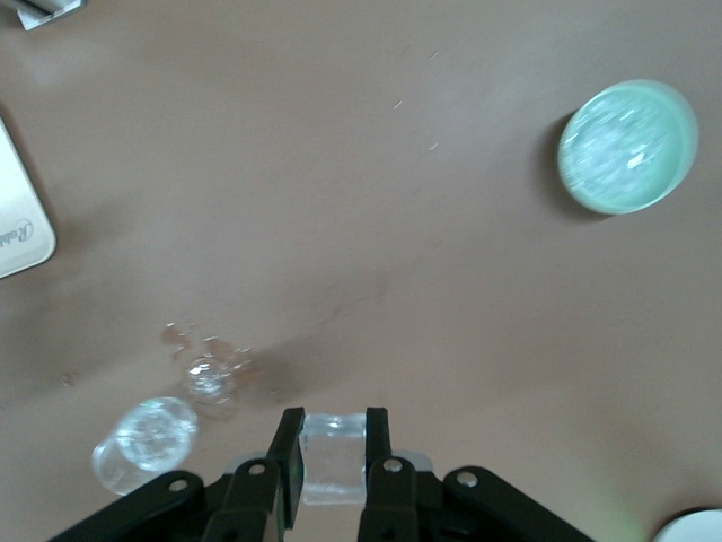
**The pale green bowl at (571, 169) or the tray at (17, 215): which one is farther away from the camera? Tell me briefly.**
The farther one is the tray.

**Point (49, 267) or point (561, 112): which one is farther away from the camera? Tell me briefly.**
The farther one is point (49, 267).

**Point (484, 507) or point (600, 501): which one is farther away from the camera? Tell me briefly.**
The farther one is point (600, 501).

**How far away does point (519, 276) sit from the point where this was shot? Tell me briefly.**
Estimated at 55.2 centimeters.

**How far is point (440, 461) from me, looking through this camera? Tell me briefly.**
Roughly 60.7 centimeters from the viewpoint.

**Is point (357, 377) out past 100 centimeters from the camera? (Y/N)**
N

